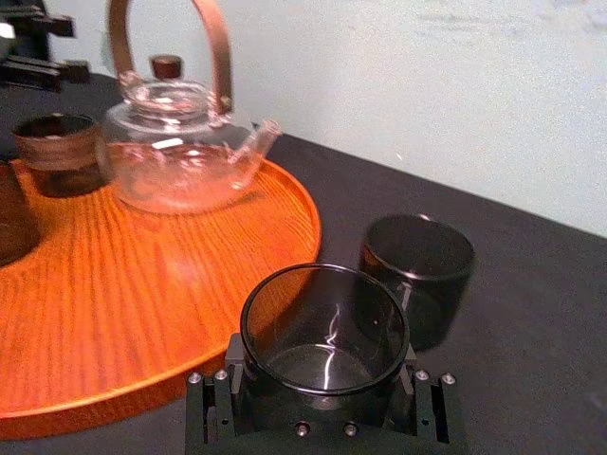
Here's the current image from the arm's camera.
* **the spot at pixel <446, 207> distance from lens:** 14.7 in
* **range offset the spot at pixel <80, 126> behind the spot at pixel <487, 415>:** 6.9 in
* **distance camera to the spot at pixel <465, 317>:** 9.8 in
